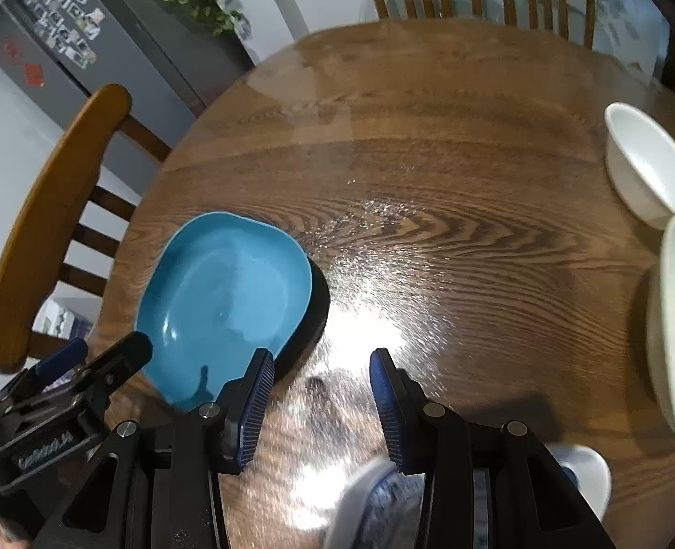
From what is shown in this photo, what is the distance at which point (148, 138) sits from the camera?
1.164ft

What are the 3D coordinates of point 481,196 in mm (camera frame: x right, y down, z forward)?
(96, -53, 170)

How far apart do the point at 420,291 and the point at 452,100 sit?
187 millimetres

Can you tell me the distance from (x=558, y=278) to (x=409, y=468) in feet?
0.470

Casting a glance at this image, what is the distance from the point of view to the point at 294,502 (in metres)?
0.126

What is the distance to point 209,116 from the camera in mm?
319

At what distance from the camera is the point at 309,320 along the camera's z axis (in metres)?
0.169

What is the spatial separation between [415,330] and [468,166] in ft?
0.406

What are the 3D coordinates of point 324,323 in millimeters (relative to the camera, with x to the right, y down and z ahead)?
(-7, 29, 166)

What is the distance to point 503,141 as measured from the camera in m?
0.182

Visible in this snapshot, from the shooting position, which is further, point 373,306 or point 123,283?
point 123,283

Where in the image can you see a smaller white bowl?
(643, 163)

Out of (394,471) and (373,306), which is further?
(373,306)

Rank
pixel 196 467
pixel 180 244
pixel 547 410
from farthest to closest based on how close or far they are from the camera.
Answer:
pixel 180 244 > pixel 547 410 > pixel 196 467

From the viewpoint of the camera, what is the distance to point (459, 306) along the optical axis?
0.149 meters

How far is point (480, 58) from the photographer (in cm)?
23.4

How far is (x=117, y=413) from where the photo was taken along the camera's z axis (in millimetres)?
179

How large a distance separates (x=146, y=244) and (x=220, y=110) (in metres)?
0.204
